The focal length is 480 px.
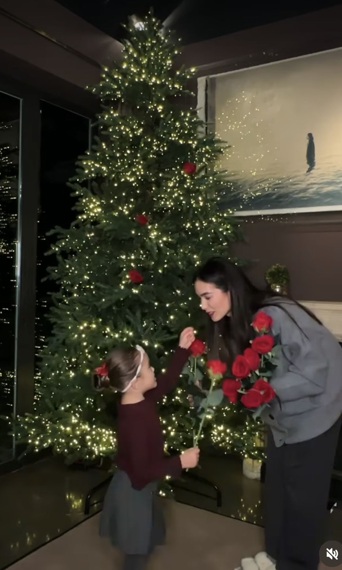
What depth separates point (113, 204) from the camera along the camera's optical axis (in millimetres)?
2893

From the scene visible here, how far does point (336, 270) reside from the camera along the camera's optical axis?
10.5ft

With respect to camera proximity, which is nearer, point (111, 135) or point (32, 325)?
point (111, 135)

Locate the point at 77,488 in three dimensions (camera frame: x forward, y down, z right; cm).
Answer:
(306, 130, -60)

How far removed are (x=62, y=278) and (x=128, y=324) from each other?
53 centimetres

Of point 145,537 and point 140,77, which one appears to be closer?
point 145,537

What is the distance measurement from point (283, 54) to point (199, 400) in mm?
2721

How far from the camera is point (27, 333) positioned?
3.45m

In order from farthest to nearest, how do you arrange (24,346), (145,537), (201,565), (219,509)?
(24,346)
(219,509)
(201,565)
(145,537)

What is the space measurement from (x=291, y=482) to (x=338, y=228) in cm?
188

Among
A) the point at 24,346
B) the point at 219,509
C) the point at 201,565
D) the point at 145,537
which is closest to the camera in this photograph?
the point at 145,537

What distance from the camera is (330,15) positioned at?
3.21m

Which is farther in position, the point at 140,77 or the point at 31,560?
the point at 140,77

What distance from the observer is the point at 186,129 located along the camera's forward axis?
291cm

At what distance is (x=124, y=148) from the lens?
2.91 m

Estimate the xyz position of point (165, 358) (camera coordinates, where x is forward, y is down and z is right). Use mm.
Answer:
(2725, 421, -30)

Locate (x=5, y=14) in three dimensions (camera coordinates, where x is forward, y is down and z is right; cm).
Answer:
(289, -164, -100)

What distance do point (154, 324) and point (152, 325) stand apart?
34 mm

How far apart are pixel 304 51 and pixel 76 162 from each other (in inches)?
69.1

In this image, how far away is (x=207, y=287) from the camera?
1827 millimetres

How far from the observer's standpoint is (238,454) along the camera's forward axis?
3.50m

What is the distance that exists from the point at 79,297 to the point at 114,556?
1.35 metres

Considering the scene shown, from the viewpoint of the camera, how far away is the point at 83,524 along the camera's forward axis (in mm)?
2602
